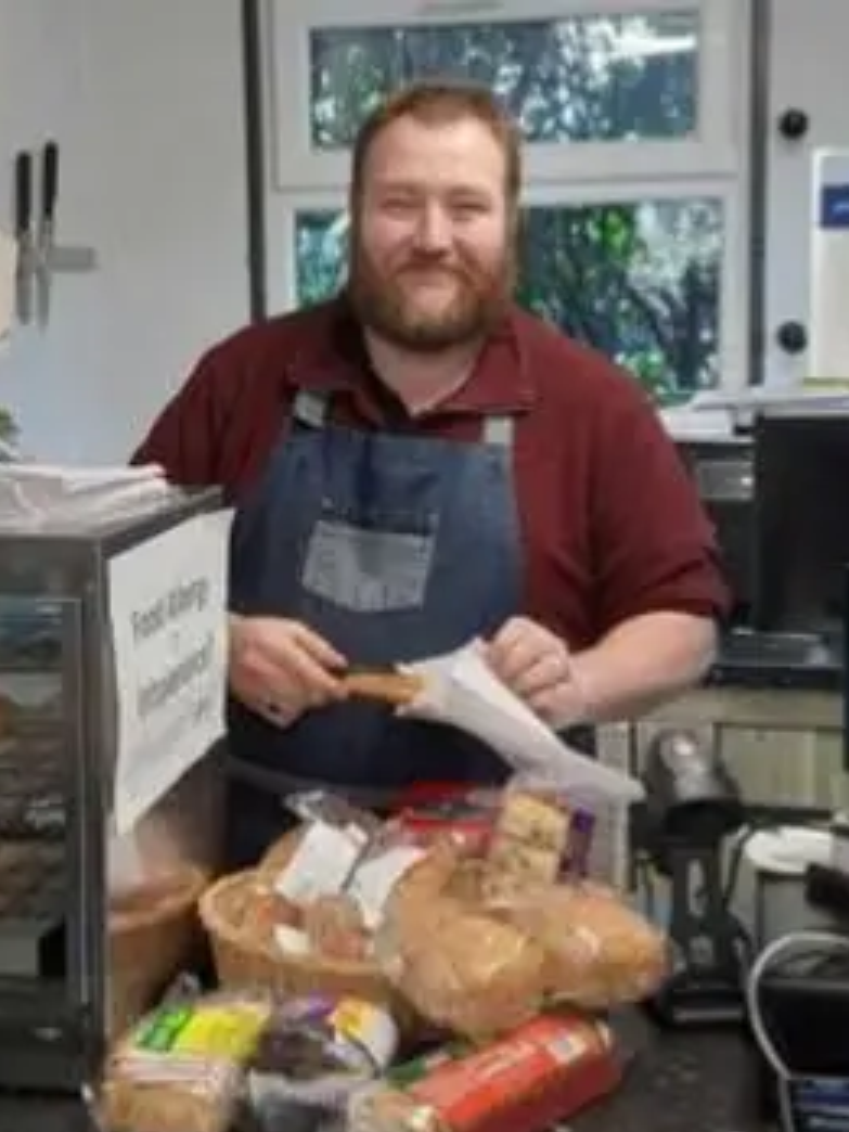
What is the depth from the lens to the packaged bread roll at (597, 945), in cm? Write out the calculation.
Opposite edges: (503, 912), (669, 971)
Actual span parallel to the image plane ≈ 12.3 cm
Span in pixels = √((669 - 503)² + (971 - 912)²) = 176 px
Focal length ≈ 1990 px
Distance from the camera = focal length · actual span / span in pixels = 1990 · 12.3 / 176 = 139.1 cm
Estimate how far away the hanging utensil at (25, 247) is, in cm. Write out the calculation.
Opposite edges: (24, 149), (23, 326)
Actual span parallel to the image plane ≈ 38.4 cm
Span in pixels = √((24 - 23)² + (326 - 149)²) = 177 px
Distance from the camera = focal length · actual span / span in pixels = 1990 · 38.4 / 177 = 431.7 cm
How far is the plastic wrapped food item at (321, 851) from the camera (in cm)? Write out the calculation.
Opposite edges: (316, 788), (316, 899)
Actual span parallel to the image plane ≈ 8.5 cm
Span in pixels = 899 - 788 = 111 px
Distance from the camera = focal length · actual span / span in pixels = 1990 · 8.5 / 111 = 152.4 cm
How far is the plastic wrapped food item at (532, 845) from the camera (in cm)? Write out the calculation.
Opposite edges: (528, 788), (501, 903)
Actual span parallel to the image plane ≈ 8.7 cm
Span in pixels = √((528 - 501)² + (903 - 788)²) = 118 px
Distance from the camera = focal length · actual span / span in pixels = 1990 · 8.7 / 118 = 146.7 cm
